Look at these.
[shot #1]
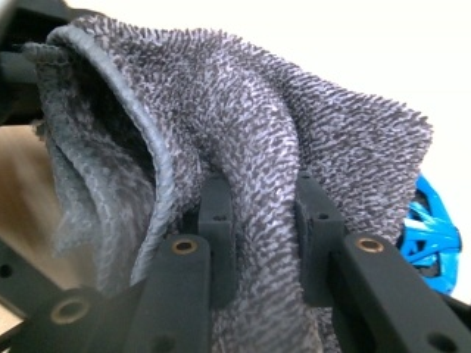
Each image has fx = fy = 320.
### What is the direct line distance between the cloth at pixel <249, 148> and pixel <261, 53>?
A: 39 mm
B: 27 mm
A

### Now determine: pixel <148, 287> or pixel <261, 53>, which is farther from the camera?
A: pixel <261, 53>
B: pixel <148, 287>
A

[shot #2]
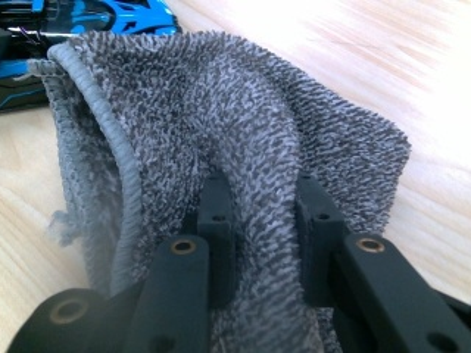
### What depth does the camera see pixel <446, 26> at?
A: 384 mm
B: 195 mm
B

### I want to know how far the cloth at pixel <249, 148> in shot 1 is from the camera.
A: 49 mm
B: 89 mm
B

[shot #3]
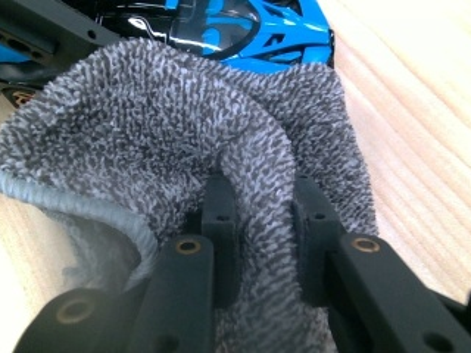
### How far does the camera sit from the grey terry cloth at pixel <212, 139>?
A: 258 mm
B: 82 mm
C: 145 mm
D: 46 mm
B

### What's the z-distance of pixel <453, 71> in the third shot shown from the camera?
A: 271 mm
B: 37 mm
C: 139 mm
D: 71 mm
C

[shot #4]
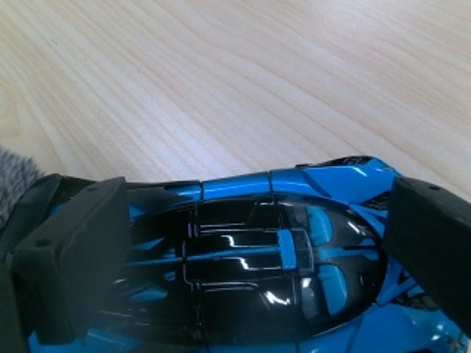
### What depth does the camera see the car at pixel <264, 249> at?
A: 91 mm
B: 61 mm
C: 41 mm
A

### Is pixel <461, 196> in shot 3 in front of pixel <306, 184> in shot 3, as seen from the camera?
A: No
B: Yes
A

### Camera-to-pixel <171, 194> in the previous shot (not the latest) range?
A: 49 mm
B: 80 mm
B

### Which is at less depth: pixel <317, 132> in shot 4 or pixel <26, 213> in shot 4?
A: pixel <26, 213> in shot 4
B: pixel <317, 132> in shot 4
A

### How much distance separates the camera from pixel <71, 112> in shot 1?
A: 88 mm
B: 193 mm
A

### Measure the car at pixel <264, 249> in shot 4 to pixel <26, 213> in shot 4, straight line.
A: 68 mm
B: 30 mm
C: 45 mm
A

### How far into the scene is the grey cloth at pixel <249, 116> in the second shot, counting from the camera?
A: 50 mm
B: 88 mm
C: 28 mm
B

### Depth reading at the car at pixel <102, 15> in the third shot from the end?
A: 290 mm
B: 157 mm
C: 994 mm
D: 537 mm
B

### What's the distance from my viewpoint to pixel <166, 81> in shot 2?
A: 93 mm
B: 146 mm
A

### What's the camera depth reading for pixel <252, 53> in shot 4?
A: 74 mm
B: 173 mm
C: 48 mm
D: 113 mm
B

